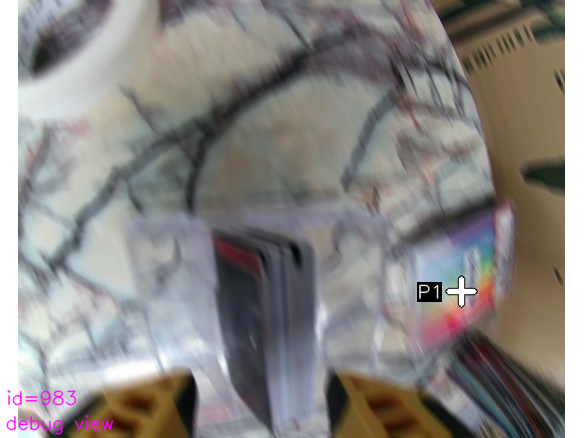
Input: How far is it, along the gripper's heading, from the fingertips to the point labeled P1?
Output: 7 cm
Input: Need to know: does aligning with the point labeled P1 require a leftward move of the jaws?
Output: no
